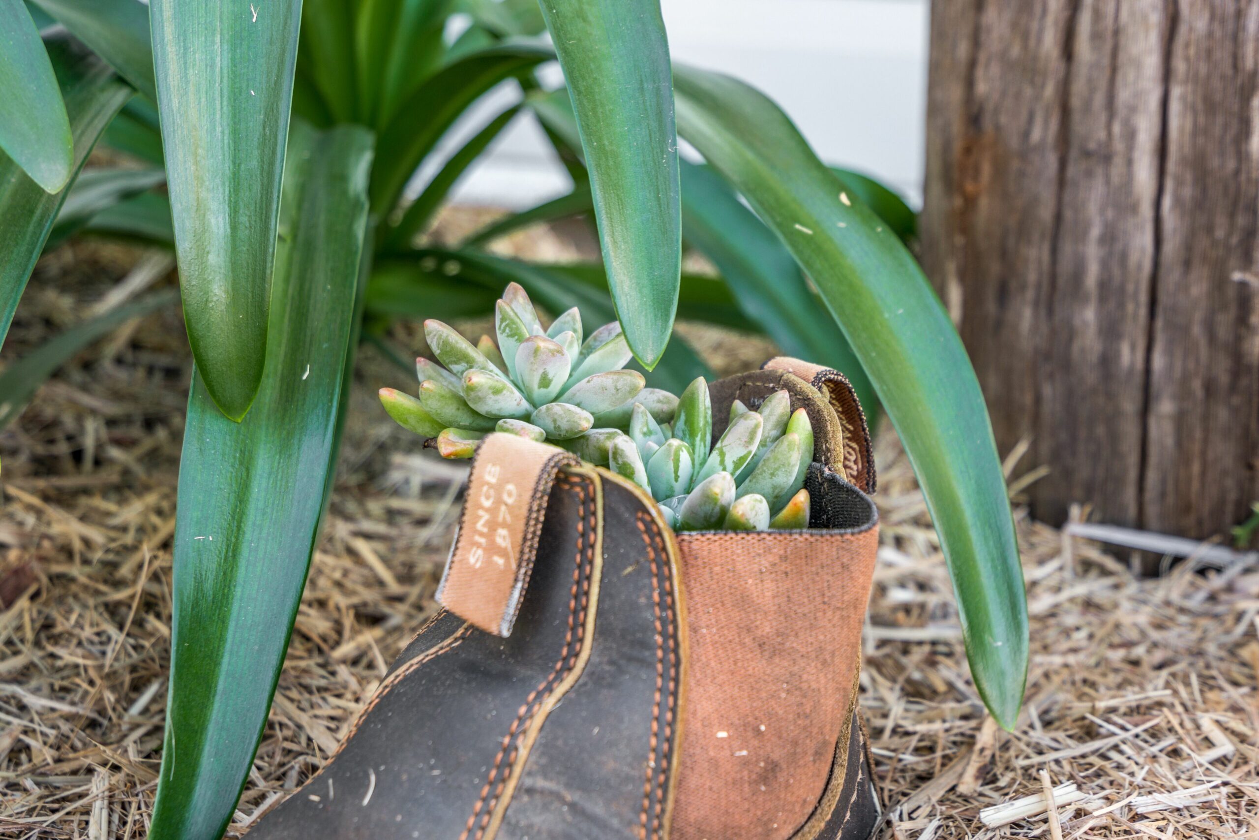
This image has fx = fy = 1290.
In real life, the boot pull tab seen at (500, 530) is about 5.1 cm long.
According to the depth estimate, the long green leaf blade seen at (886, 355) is 45.8 cm from the camera.
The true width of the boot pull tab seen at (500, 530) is 2.1 cm.
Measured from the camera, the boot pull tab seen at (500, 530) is 34.3 cm away.
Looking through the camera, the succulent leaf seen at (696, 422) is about 38.5 cm away.
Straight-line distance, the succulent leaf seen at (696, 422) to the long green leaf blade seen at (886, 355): 10.4 cm.
